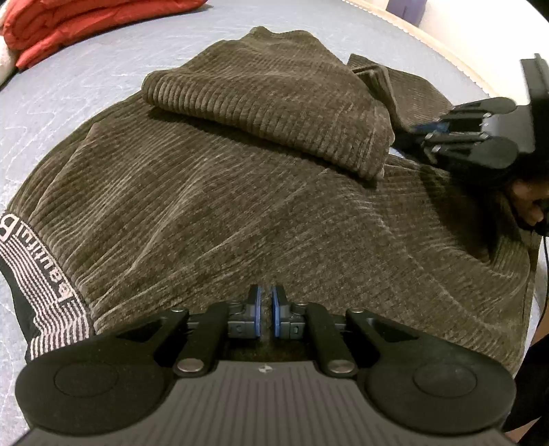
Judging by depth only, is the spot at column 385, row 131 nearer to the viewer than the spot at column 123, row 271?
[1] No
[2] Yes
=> 1
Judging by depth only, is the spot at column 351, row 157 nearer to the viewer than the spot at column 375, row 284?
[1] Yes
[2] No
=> 2
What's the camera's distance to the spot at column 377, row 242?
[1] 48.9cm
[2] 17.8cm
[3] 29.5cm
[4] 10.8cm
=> 2
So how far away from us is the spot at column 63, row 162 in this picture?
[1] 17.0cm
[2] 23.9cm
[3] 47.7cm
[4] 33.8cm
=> 1
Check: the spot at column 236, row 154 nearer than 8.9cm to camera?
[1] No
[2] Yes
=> 1
